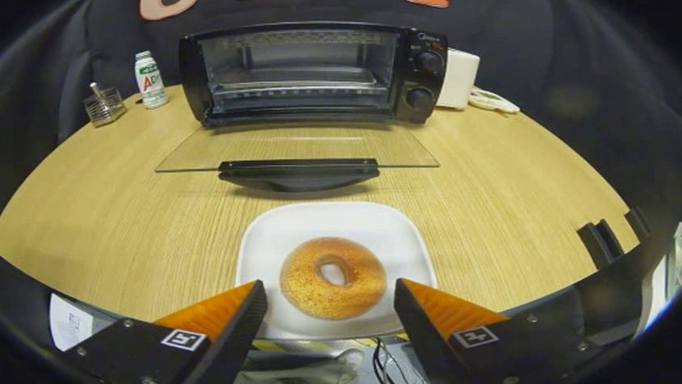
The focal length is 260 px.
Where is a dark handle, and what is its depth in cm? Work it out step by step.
Position in the image: (298, 174)
Edges: (219, 176), (378, 174)
Size in pixels = sqrt((378 - 219)^2 + (176 - 174)^2) = 159 px
Physical size: about 15.3 cm
Depth = focal length * physical size / size in pixels = 260 * 15.3 / 159 = 25.0 cm
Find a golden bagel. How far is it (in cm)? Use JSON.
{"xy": [332, 278], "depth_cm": 18.7}
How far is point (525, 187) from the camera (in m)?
0.280
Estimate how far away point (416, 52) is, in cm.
27.9
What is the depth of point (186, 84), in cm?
30.3
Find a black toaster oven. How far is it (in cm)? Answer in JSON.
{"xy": [312, 73], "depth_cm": 41.0}
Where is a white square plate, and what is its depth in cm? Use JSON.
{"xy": [283, 233], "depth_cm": 22.5}
